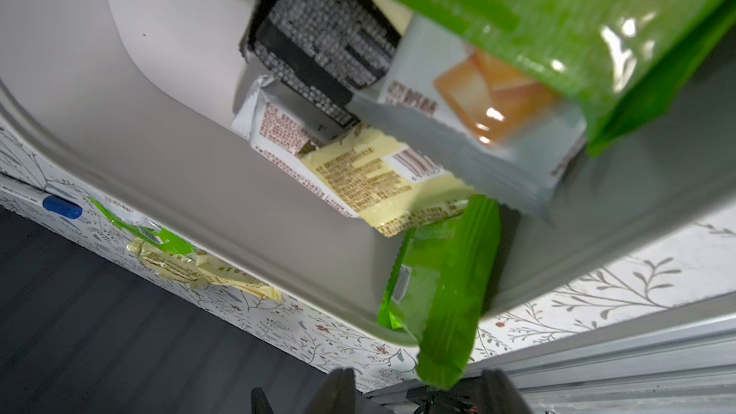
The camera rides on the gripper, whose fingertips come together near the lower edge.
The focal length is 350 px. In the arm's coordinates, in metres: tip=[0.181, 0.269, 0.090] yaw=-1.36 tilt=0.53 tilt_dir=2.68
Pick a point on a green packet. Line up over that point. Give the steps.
Green packet: at (433, 301)
Where the gripper would land: (437, 339)
Offset right in the image ~ -0.004 m
Offset up in the image ~ 0.004 m
Image right, in the arm's axes = (cos(yaw), sin(yaw)) = (cos(-1.36), sin(-1.36)) = (0.209, -0.978)
Image up, in the arm's axes = (-sin(yaw), cos(yaw)) = (0.978, 0.209)
Move = offset right * image right + offset up * image up = -0.004 * (0.209, -0.978) + 0.004 * (0.978, 0.209) = (0.003, 0.005) m
Goal = tip + move = (0.181, 0.269) + (0.003, 0.005) = (0.184, 0.274) m
Distance to move = sqrt(0.003**2 + 0.005**2) = 0.006 m
Lined up before the move (within 0.02 m)? 0.006 < 0.02, so yes
